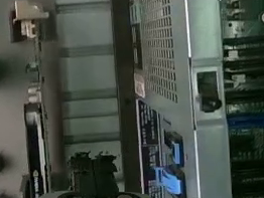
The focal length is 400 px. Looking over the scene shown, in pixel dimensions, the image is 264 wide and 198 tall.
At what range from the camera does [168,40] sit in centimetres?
23.3

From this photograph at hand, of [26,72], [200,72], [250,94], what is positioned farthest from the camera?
[250,94]

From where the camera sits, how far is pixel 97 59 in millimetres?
358

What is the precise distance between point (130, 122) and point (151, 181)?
0.182 feet

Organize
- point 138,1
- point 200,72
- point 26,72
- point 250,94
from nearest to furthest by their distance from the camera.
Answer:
point 200,72
point 138,1
point 26,72
point 250,94

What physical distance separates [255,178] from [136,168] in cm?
10.5

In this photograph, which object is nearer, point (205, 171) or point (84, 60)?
point (205, 171)

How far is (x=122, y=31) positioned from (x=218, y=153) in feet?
0.544

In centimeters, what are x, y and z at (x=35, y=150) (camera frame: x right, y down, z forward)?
(-6.8, 3.7, 28.0)

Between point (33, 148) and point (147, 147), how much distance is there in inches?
4.53

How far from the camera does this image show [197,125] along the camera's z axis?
0.668 feet

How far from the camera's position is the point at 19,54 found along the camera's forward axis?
13.39 inches

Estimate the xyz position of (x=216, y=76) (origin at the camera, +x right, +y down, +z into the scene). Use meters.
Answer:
(0.041, -0.011, 0.203)

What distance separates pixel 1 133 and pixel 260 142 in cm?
22.9

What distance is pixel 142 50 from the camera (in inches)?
12.08

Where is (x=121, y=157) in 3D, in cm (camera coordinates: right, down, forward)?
(-1.1, 5.2, 36.9)

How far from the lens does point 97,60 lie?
35.8cm

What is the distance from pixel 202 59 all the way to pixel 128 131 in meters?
0.169

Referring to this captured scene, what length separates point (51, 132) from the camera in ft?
1.161

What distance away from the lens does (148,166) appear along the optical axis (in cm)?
36.3

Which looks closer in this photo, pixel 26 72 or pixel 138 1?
pixel 138 1

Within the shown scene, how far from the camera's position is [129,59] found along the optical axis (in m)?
0.345
